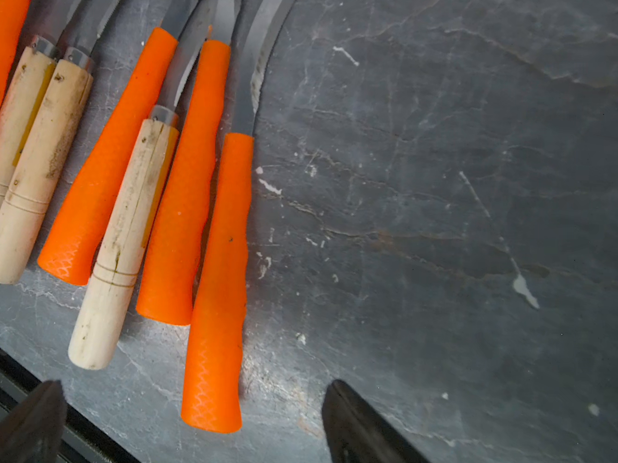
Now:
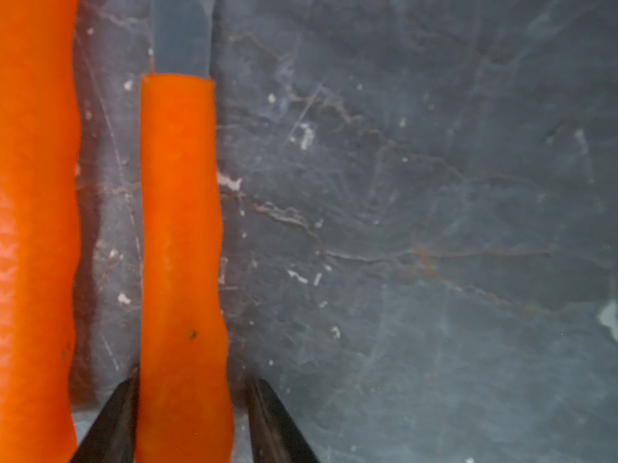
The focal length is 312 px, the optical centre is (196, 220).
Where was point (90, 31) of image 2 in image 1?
[221, 128]
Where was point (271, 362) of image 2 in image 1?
[298, 293]
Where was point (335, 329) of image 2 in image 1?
[335, 276]
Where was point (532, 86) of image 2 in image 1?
[427, 150]
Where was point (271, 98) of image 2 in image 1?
[295, 154]
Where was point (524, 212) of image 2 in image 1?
[439, 214]
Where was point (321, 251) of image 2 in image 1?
[323, 228]
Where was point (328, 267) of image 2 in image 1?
[328, 237]
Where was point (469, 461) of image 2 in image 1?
[444, 395]
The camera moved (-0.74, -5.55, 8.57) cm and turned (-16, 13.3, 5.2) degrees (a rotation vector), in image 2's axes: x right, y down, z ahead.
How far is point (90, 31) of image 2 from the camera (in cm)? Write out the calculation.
In image 1: (221, 128)
Lens distortion: small, but non-square pixels can throw off triangulation
Depth ≈ 6.9 cm
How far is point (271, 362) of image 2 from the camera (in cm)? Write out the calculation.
In image 1: (298, 293)
Lens distortion: small, but non-square pixels can throw off triangulation
Depth ≈ 9.4 cm
